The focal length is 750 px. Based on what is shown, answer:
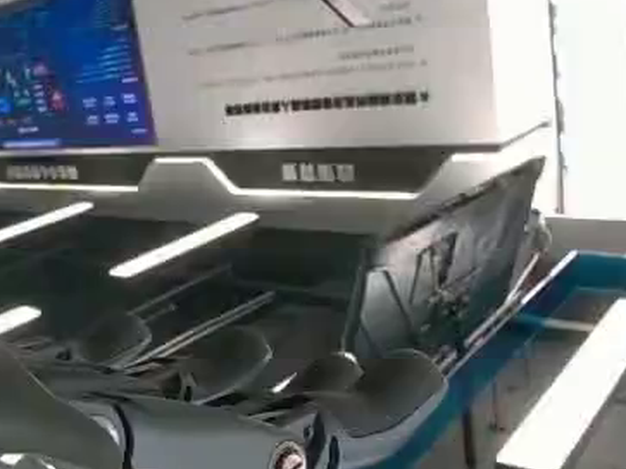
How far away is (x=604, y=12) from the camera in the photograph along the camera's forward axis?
17.423 feet

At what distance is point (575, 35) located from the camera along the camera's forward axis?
213.33 inches

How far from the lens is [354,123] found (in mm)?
5328

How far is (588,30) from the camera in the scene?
5.373m

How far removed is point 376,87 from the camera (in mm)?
5184
